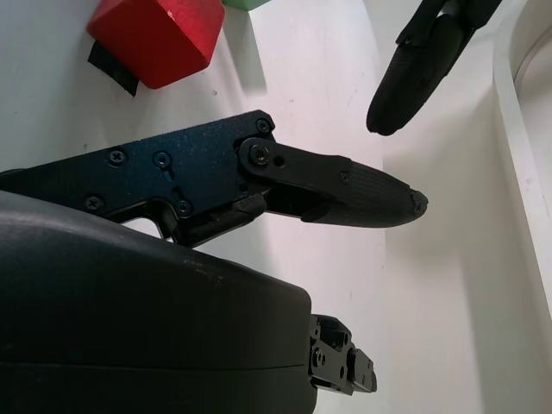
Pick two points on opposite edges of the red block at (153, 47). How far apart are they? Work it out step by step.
True size ≈ 6.1 cm
Edge pixels: (92, 47), (215, 47)
Apparent size = 215 - 92 = 123 px
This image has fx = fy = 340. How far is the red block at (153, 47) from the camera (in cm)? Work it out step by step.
Depth = focal length * true size / apparent size = 340 * 6.1 / 123 = 16.9 cm
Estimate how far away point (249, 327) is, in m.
0.075
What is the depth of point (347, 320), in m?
0.348
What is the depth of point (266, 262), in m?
0.260
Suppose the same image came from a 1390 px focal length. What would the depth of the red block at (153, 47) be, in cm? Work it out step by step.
Depth = focal length * true size / apparent size = 1390 * 6.1 / 123 = 68.9 cm
